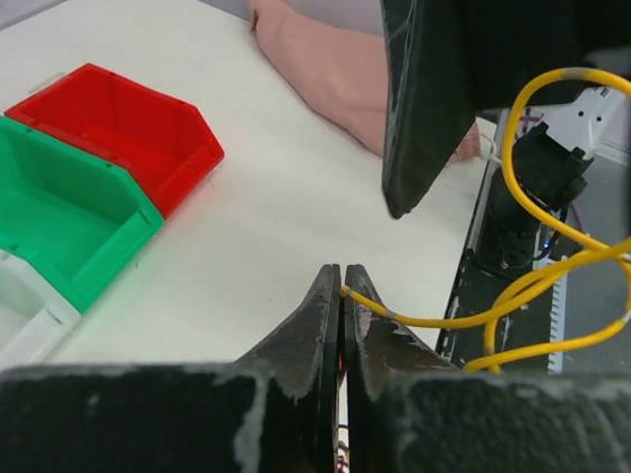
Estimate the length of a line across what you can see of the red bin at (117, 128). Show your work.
Real span ≈ 18.7 cm
Edges: (55, 82), (205, 178)
Span in the image = √((205 − 55)² + (178 − 82)²) = 178 px
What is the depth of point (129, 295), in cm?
46.0
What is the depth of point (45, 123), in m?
0.473
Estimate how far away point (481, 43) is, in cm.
18.3
